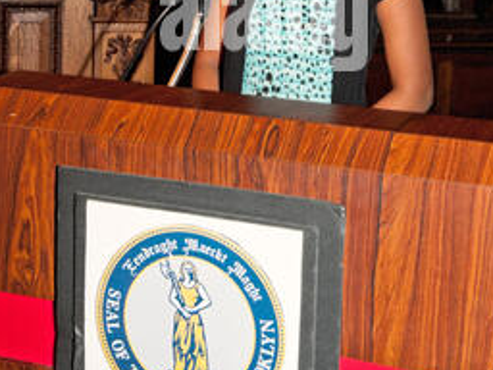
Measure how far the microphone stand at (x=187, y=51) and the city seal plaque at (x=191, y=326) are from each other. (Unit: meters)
Approximately 0.482 m.
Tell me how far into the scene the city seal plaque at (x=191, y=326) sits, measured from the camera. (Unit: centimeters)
179.2 cm, roughly.
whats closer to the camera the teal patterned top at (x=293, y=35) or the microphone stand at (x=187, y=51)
Should be the microphone stand.
